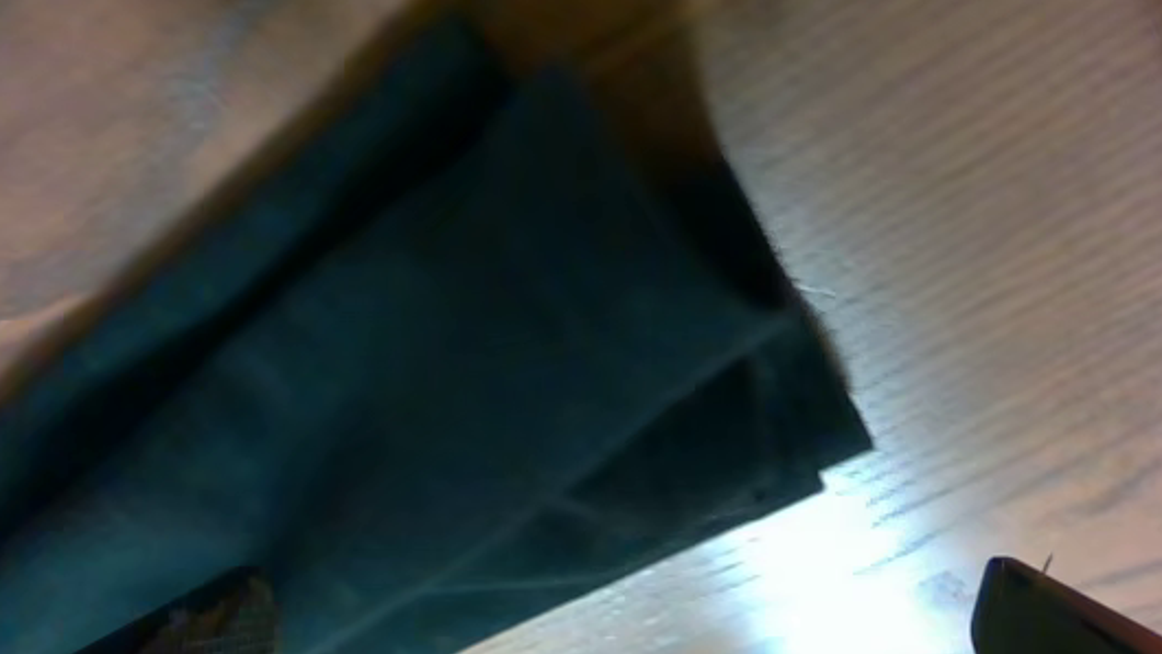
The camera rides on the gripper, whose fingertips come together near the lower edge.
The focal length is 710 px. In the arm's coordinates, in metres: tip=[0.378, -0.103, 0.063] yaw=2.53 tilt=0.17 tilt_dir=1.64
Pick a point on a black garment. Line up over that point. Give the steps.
Black garment: at (461, 385)
Where the gripper would land: (584, 338)
Offset right in the image ≈ -0.025 m
Offset up in the image ≈ -0.001 m
Image right, in the arm's axes = (cos(yaw), sin(yaw)) = (cos(2.53), sin(2.53)) = (-0.819, 0.574)
Image up, in the arm's axes = (-sin(yaw), cos(yaw)) = (-0.574, -0.819)
Move = offset right × image right + offset up × image up = -0.025 × (-0.819, 0.574) + (-0.001) × (-0.574, -0.819) = (0.021, -0.014) m
Goal = tip + move = (0.378, -0.103) + (0.021, -0.014) = (0.399, -0.117) m
Length of the move = √(0.021² + (-0.014)²) = 0.025 m
Lined up before the move (within 0.02 m)? 0.025 ≥ 0.02, so no
